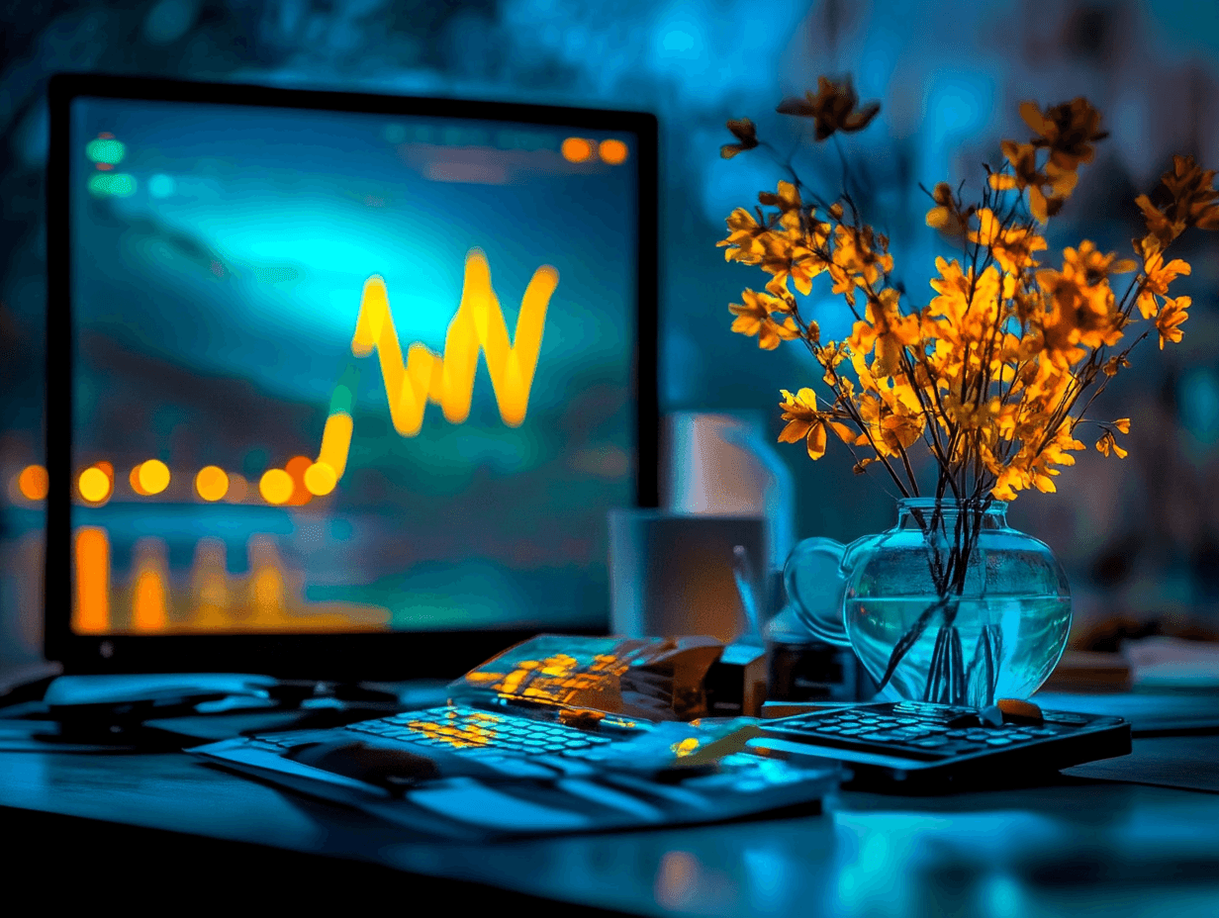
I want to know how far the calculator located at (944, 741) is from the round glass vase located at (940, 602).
10 centimeters
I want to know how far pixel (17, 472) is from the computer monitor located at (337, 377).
25 centimeters
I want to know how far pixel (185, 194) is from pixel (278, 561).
27 centimeters
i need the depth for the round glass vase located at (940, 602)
93 centimeters
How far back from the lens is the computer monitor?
128 centimeters
